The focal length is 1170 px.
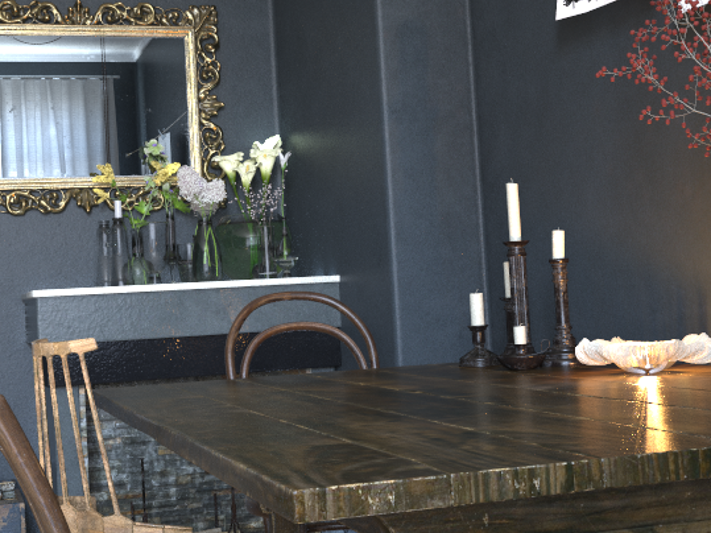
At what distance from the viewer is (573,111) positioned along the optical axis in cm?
301

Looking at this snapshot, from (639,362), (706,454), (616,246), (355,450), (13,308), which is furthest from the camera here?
(13,308)

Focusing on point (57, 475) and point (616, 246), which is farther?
point (57, 475)

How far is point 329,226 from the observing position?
13.0 ft

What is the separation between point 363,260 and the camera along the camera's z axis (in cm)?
366

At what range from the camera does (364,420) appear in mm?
1627

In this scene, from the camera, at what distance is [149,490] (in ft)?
13.8

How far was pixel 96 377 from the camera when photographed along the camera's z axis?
143 inches

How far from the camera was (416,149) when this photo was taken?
3.47 m

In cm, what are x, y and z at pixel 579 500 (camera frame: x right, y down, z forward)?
(25, 26, 135)

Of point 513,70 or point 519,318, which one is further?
point 513,70

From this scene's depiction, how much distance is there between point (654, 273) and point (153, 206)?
6.99 feet

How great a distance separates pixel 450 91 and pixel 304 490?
258 centimetres

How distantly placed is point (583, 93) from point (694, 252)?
0.59 m

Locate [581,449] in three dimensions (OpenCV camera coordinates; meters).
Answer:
(0.23, 0.19, 1.23)

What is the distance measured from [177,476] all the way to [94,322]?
875 mm

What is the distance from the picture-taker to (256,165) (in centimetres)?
416

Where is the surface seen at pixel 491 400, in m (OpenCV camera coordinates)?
(0.21, 0.21, 1.82)

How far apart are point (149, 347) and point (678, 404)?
2340 millimetres

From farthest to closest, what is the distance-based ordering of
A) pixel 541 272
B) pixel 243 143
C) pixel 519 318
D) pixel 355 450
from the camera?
pixel 243 143, pixel 541 272, pixel 519 318, pixel 355 450

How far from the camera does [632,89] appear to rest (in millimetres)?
2749

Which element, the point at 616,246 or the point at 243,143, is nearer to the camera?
the point at 616,246

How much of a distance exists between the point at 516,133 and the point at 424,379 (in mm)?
1170
